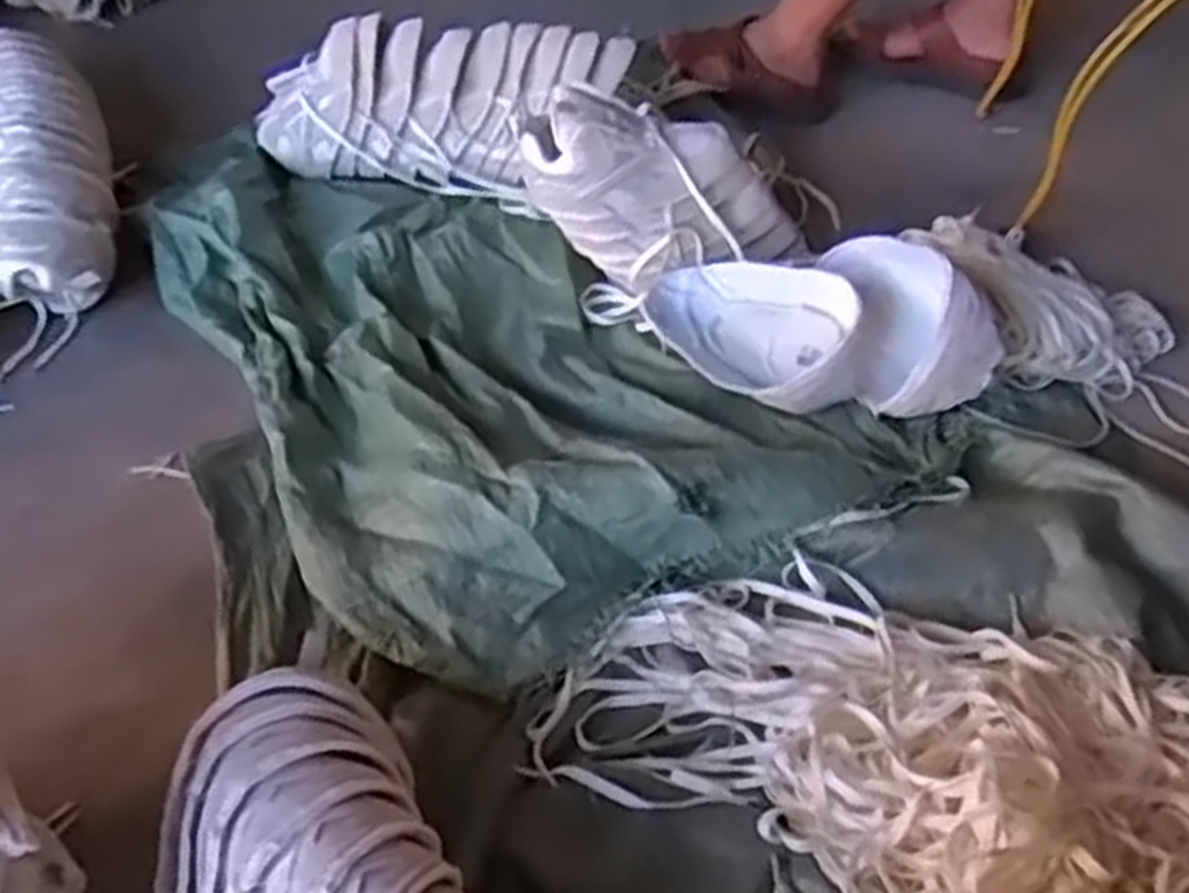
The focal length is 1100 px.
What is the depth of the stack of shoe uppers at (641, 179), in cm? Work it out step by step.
Edge pixels: (520, 133), (805, 250)
True size ≈ 32.1 cm
Apparent size = √((805 - 520)² + (250 - 133)²) = 308 px
Depth = focal length · true size / apparent size = 1100 · 32.1 / 308 = 114.6 cm
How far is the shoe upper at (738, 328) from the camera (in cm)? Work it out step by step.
Edge pixels: (641, 309), (857, 332)
True size ≈ 21.7 cm
Apparent size = √((857 - 641)² + (332 - 309)²) = 217 px
Depth = focal length · true size / apparent size = 1100 · 21.7 / 217 = 110.0 cm
